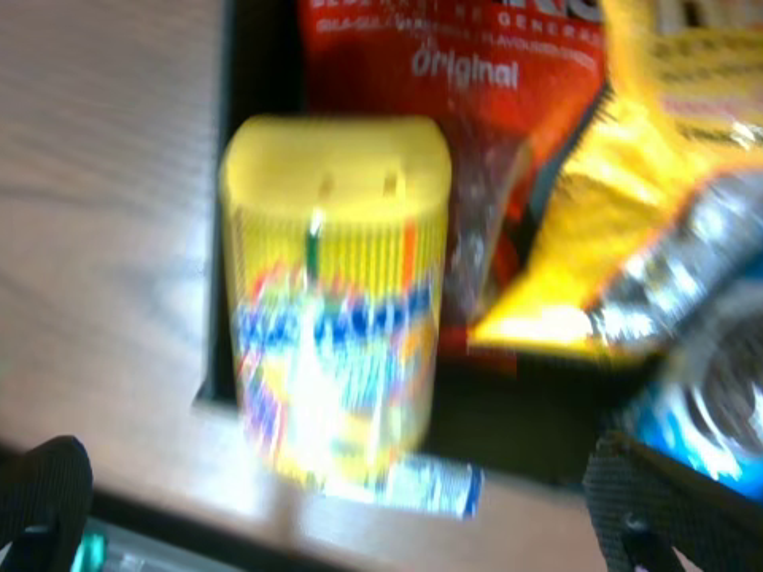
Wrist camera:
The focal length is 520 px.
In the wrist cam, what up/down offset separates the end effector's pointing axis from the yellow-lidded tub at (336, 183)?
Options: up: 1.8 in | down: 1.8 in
up: 1.8 in
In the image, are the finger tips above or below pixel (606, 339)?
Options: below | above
below
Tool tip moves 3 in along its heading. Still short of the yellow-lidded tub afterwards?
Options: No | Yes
No
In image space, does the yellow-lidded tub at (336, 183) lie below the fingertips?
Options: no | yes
no
